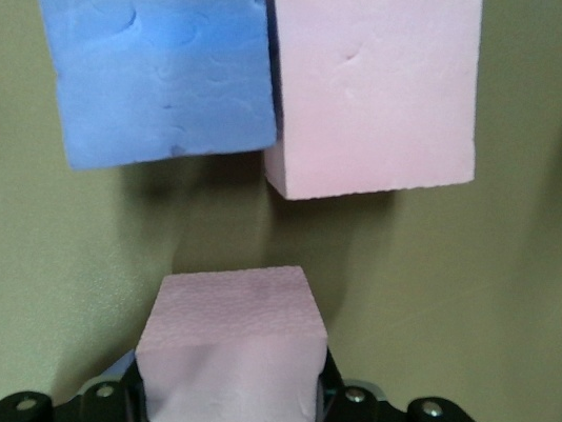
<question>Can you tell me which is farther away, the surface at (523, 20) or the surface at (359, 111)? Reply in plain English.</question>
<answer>Of the surface at (523, 20) and the surface at (359, 111), the one with the larger depth is the surface at (523, 20).</answer>
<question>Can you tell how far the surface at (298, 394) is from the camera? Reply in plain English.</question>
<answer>The range from the camera to the surface at (298, 394) is 0.127 metres.</answer>
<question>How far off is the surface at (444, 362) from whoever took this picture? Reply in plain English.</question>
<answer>From the viewpoint of this photo, the surface at (444, 362) is 0.211 metres away.</answer>
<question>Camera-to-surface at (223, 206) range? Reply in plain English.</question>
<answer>The range from the camera to the surface at (223, 206) is 0.179 metres.</answer>
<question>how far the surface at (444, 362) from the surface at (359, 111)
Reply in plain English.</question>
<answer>The Euclidean distance from the surface at (444, 362) to the surface at (359, 111) measures 0.154 metres.</answer>
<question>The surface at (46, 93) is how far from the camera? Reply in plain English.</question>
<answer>Seen from the camera, the surface at (46, 93) lies at a depth of 0.160 metres.</answer>
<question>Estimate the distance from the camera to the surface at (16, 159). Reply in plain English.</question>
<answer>From the lens, the surface at (16, 159) is about 0.163 metres away.</answer>
